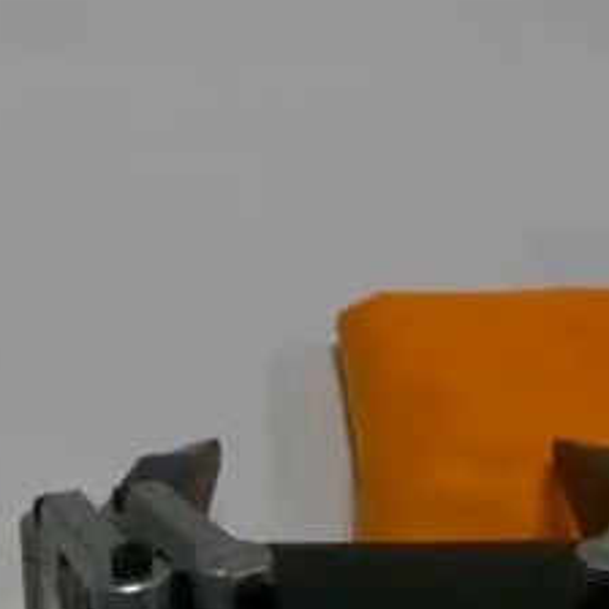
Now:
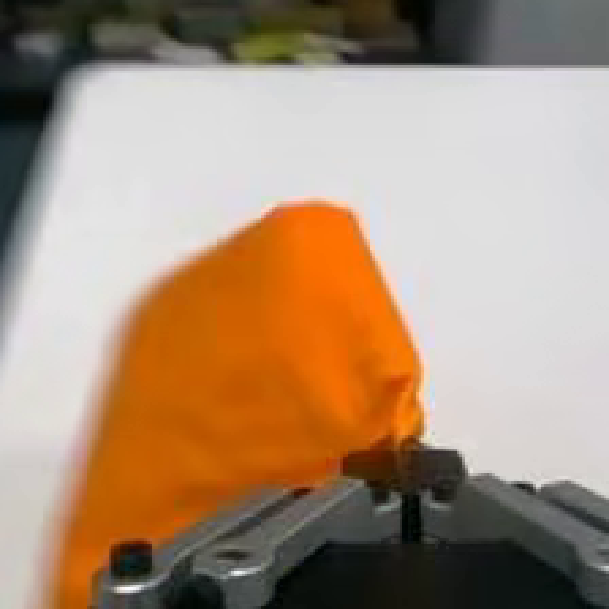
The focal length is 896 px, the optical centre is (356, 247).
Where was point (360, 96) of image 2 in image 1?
out of view
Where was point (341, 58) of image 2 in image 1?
out of view
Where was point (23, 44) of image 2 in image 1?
out of view
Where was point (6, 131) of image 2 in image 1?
out of view
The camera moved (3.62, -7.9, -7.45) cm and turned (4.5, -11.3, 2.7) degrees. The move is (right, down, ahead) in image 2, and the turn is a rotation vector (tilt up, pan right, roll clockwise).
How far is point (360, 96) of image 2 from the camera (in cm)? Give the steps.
Match in image 1: out of view, so can't triangulate
Depth ~ 62.3 cm
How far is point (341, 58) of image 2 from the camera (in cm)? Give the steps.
Match in image 1: out of view, so can't triangulate
Depth ~ 189.5 cm
